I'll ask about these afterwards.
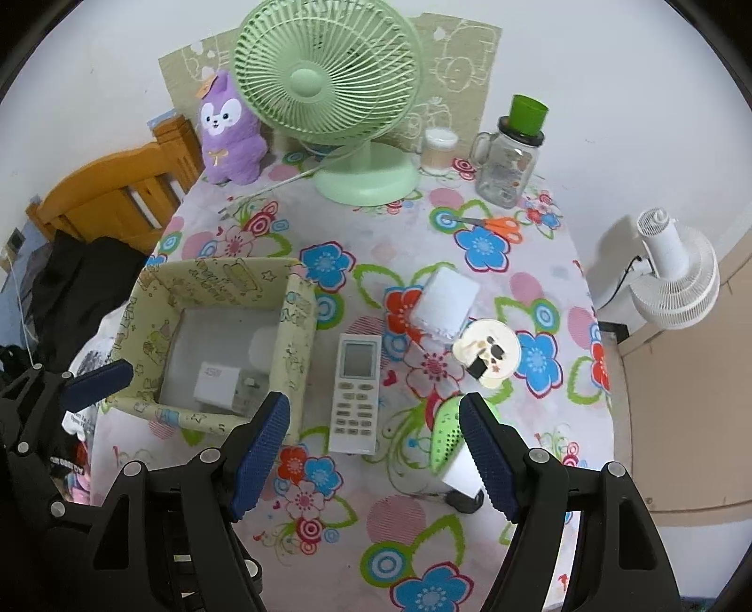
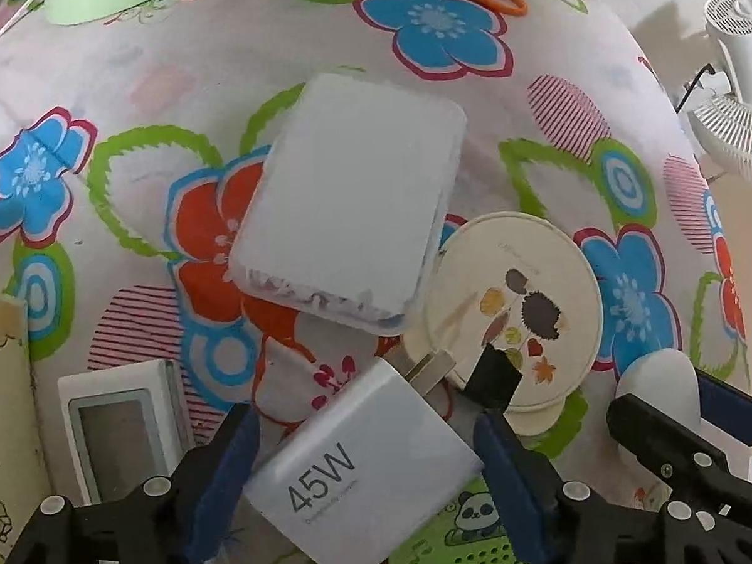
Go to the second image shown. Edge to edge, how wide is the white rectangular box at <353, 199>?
Approximately 2 inches
